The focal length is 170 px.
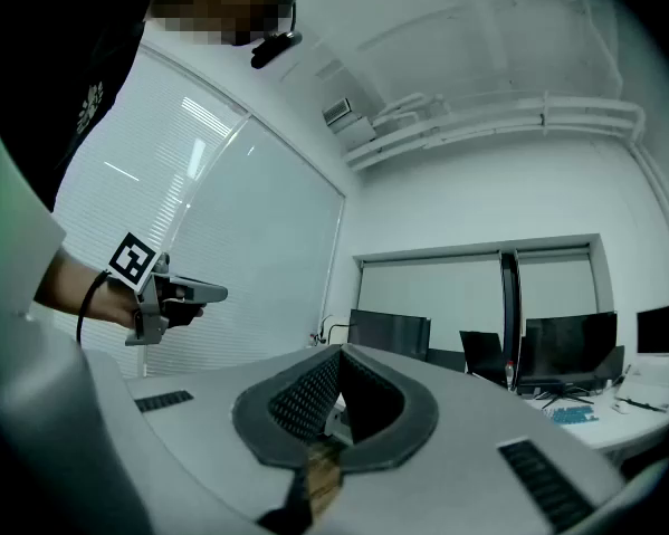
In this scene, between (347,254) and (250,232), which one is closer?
(250,232)

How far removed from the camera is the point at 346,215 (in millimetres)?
1736

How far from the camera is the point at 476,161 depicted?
3.766 feet

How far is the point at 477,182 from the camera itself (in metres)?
1.107

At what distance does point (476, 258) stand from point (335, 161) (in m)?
1.667

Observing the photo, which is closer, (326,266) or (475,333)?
(475,333)

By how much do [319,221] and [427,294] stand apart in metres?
1.132

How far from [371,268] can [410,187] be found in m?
0.971

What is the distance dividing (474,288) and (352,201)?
1.487 metres

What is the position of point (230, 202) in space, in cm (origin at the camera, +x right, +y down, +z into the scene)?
(-65.1, -39.9, 91.8)

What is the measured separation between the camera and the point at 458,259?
1.209 m

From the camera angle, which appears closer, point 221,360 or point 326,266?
point 221,360

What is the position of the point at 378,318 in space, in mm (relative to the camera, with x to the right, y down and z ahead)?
(312, 372, 1165)

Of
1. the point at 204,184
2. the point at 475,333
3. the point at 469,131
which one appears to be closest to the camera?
the point at 475,333

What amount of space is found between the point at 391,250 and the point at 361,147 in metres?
1.153

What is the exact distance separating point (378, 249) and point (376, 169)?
1.229m

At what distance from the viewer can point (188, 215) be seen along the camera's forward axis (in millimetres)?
742

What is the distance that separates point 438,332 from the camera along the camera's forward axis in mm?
1146

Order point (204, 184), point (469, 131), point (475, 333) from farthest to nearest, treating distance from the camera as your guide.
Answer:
point (469, 131), point (204, 184), point (475, 333)

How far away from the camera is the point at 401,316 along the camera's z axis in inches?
41.37

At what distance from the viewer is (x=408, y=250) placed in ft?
4.572

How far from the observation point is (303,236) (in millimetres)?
1337

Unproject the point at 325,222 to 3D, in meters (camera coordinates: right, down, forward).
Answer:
(-0.085, -0.416, 1.533)
